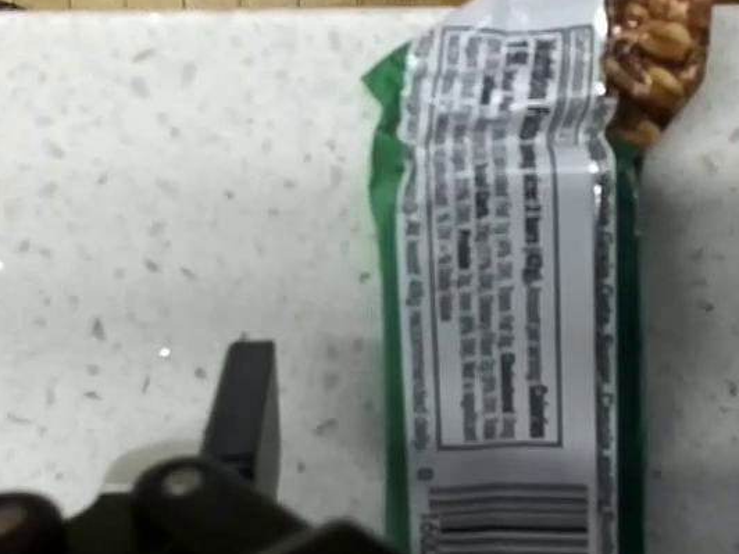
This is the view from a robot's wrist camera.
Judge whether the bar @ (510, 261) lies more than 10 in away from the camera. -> No
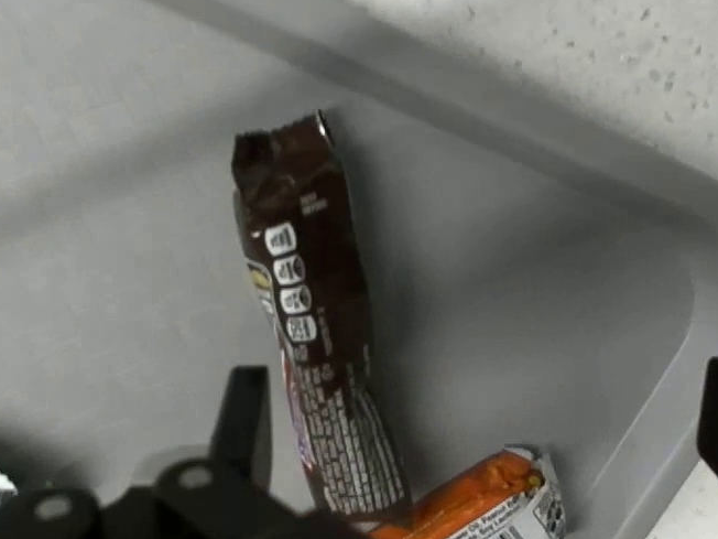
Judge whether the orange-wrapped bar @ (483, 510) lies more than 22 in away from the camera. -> No
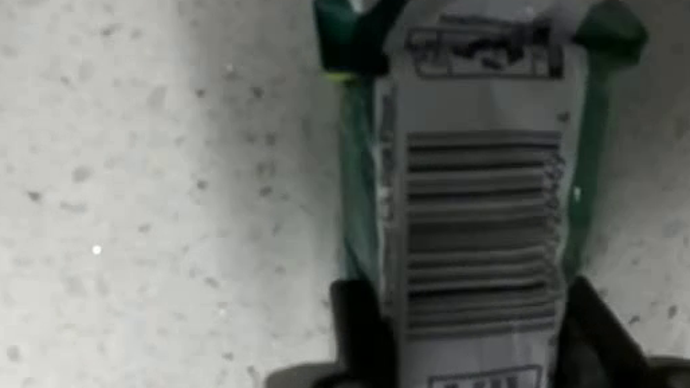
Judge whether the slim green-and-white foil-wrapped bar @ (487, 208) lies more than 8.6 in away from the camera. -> No
